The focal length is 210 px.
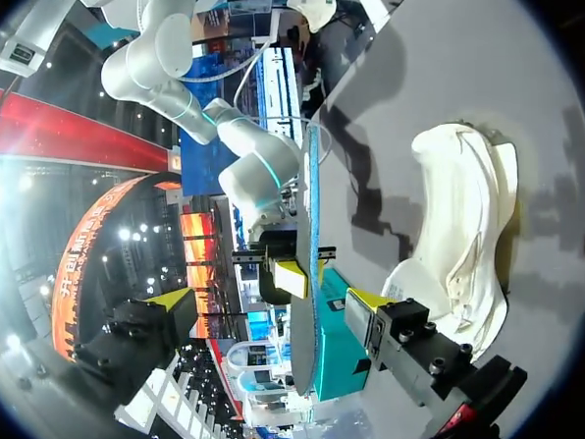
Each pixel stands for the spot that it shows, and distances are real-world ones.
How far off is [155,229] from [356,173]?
6256mm

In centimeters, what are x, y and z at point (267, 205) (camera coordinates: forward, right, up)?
(42.2, -5.1, 2.8)

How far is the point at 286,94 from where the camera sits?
2.373m

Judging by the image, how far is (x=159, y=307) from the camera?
0.219ft

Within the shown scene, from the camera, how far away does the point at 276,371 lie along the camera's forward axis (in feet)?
13.786

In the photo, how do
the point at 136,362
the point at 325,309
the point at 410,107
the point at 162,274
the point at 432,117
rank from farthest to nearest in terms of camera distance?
the point at 162,274 > the point at 325,309 > the point at 410,107 > the point at 432,117 > the point at 136,362

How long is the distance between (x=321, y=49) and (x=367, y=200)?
2.926 meters

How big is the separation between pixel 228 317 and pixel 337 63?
6.924m

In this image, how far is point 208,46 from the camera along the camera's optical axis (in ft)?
10.302

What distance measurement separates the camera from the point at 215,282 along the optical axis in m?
5.951

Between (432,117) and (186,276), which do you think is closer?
(432,117)

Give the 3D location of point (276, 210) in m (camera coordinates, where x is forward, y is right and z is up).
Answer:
(0.390, -0.030, 0.017)

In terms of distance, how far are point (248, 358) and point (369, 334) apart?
584.9cm

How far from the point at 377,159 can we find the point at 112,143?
5.232 metres

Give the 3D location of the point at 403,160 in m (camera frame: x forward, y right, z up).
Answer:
(0.315, 0.195, 0.101)

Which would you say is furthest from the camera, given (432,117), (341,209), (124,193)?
(124,193)

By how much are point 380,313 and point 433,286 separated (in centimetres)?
13.4

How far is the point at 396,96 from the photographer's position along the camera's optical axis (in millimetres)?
289

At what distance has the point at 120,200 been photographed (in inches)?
141.11

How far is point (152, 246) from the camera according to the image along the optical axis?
500.0cm

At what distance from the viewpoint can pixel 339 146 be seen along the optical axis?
0.596 meters

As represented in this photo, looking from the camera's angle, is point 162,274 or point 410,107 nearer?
point 410,107

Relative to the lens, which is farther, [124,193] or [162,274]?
[162,274]
